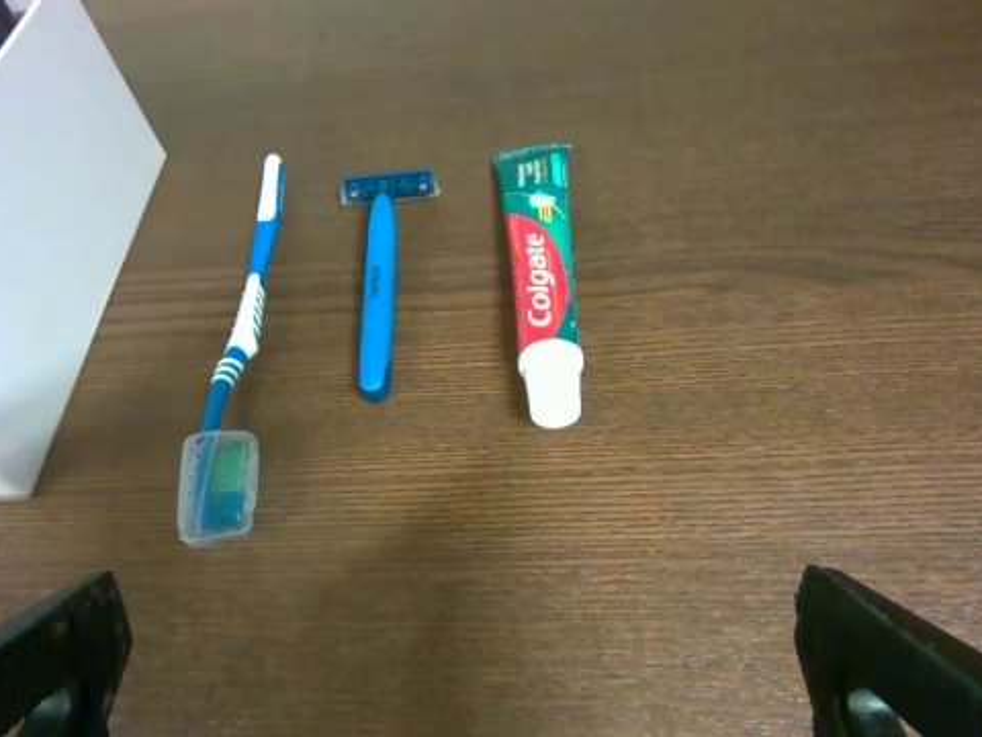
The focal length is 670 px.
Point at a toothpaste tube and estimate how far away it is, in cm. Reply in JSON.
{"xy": [528, 170], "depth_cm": 28.3}
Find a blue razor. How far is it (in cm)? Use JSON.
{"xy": [375, 191], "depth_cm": 29.9}
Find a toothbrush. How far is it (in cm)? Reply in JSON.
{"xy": [242, 340], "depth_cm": 25.0}
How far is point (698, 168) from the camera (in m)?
0.289
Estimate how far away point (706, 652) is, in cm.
18.0
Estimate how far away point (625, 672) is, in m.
0.180
